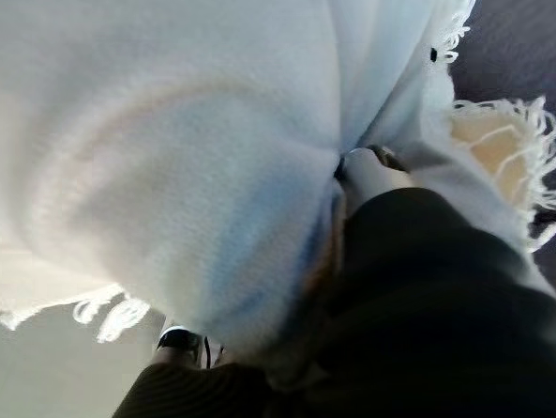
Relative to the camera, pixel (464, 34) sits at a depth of 48.7 cm.
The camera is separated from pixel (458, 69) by 54.0 cm.
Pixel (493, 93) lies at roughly 55.3 cm from the camera.
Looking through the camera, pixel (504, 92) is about 54.4 cm away.
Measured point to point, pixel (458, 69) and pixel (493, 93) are 8.3 cm apart.
